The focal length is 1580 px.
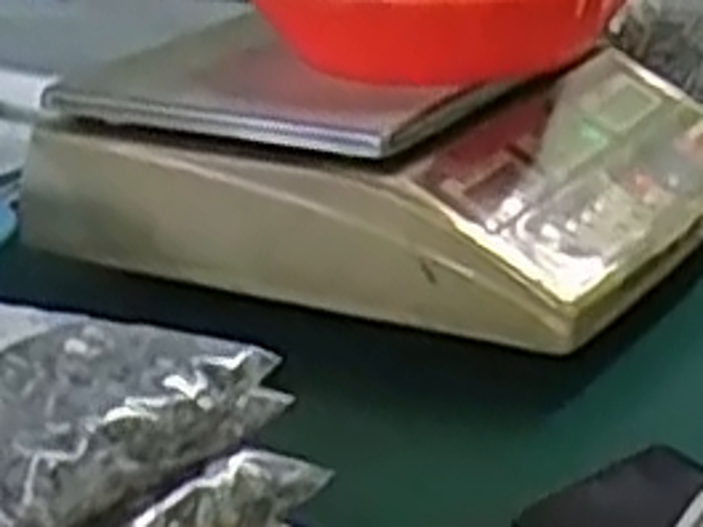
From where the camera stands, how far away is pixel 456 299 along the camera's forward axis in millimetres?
711

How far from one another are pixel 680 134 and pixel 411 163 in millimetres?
203

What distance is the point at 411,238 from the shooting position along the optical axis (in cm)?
71.4

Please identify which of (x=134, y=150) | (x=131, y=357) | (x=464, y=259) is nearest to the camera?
(x=131, y=357)

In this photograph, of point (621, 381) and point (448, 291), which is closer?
point (448, 291)

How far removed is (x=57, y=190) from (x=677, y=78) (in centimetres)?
37.0

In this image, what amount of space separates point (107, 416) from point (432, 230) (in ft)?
0.813

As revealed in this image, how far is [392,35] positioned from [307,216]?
0.112 m

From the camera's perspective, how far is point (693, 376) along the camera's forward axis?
2.837 feet

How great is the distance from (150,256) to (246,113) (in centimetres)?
9.7

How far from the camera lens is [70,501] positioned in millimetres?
473

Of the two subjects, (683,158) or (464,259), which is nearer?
(464,259)

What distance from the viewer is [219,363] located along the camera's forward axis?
21.05 inches

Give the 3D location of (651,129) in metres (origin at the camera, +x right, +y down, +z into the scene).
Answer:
(0.163, -0.073, 0.849)

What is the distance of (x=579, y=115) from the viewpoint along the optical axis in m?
0.831

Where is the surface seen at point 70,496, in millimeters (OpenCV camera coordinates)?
(-83, 69, 476)

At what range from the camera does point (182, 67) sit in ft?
2.659

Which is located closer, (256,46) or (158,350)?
(158,350)

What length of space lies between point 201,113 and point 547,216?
0.563 feet

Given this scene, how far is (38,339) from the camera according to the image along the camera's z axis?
528 millimetres

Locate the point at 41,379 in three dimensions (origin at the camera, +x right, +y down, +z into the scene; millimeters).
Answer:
(-98, 37, 512)

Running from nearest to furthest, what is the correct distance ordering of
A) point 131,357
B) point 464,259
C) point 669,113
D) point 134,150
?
point 131,357, point 464,259, point 134,150, point 669,113

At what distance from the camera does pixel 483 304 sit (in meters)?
0.704
